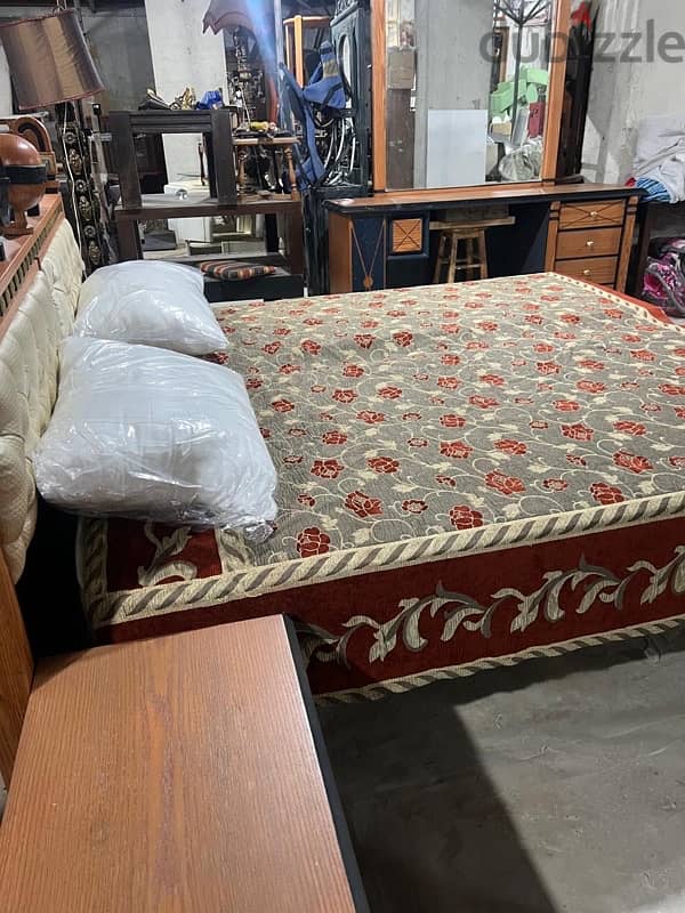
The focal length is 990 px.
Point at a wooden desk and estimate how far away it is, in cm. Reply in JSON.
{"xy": [513, 250], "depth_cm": 490.7}
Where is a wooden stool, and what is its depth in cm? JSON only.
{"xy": [468, 248], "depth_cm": 471.2}
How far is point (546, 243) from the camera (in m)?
4.666
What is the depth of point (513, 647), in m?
2.464
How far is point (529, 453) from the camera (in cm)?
259.0
